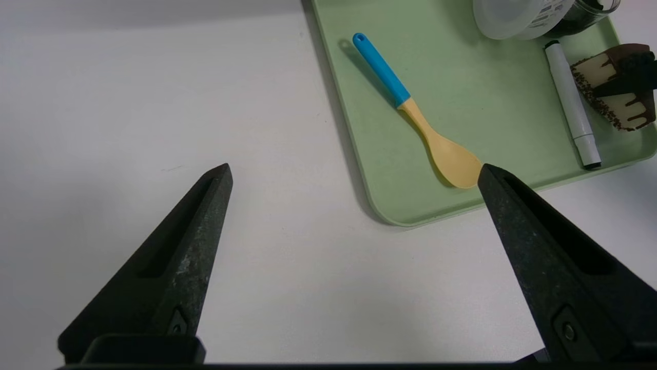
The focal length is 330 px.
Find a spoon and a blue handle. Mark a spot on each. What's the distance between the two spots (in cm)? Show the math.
Spoon: pixel (457, 163), depth ≈ 32.1 cm
Blue handle: pixel (366, 48), depth ≈ 30.9 cm
Offset across the image ≈ 14.0 cm
Depth offset = 32.1 - 30.9 = 1.2 cm
Straight-line distance = √(offset across the image² + depth offset²) = √(14.0² + 1.2²) = 14.1 cm
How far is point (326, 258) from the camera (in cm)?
28.0
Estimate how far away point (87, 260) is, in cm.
23.9
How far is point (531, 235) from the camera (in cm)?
8.9
